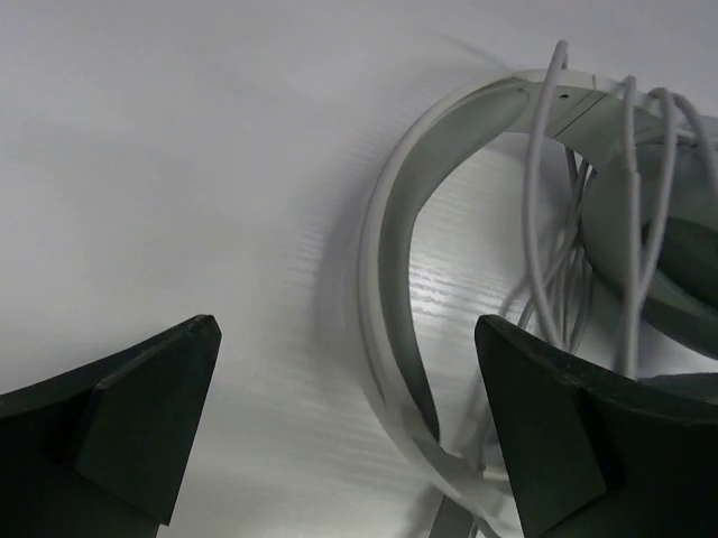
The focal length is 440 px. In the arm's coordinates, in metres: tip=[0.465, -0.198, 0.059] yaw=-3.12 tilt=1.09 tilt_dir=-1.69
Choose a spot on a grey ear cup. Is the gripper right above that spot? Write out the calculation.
Grey ear cup: at (681, 302)
Spot straight below the gripper: (324, 330)
Error right in the picture ≈ 0.139 m
Error up in the picture ≈ 0.008 m
Picture right, in the arm's axes = (cos(yaw), sin(yaw)) = (cos(-3.12), sin(-3.12)) = (-1.000, -0.022)
Picture up, in the arm's axes = (-sin(yaw), cos(yaw)) = (0.022, -1.000)
Move = error right · picture right + error up · picture up = 0.139 · (-1.000, -0.022) + 0.008 · (0.022, -1.000) = (-0.139, -0.011) m
Goal = tip + move = (0.465, -0.198) + (-0.139, -0.011) = (0.326, -0.209) m
Length of the move = √((-0.139)² + (-0.011)²) = 0.139 m
Lined up (within 0.02 m)? 0.139 ≥ 0.02, so no
